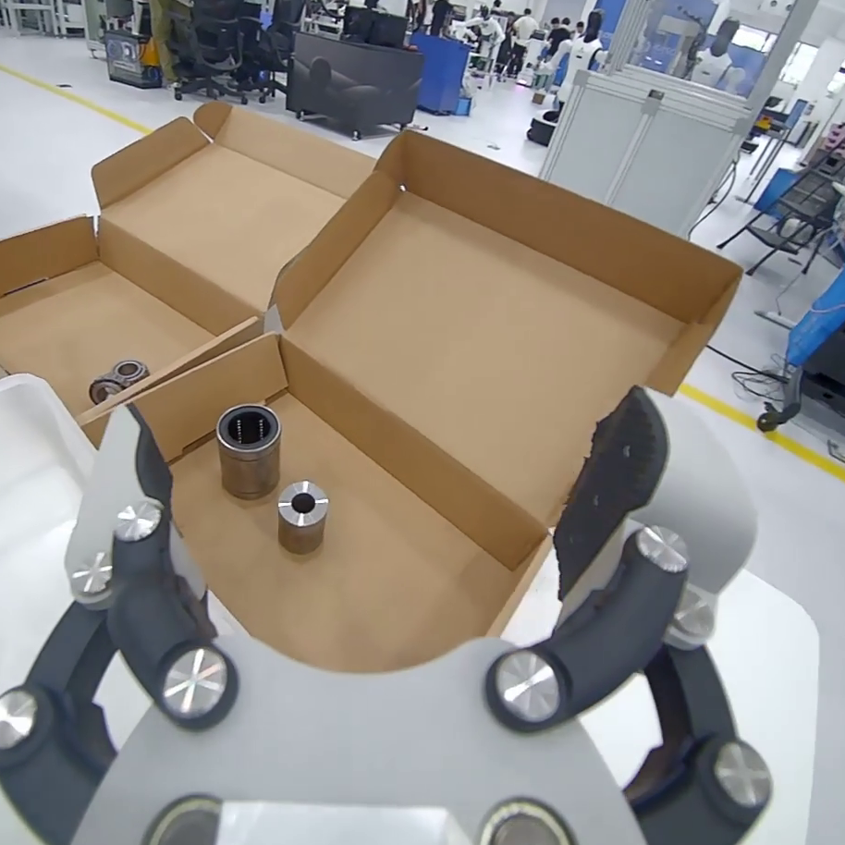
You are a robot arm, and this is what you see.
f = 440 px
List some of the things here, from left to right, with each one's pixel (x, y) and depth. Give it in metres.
metal cylindrical bearing: [104, 386], 0.415 m
metal cylindrical bearing: [129, 372], 0.456 m
silver metal cylinder: [248, 436], 0.375 m
silver metal cylinder: [303, 507], 0.343 m
open cardboard box: [454, 343], 0.392 m
blue plastic crate: [782, 180], 2.898 m

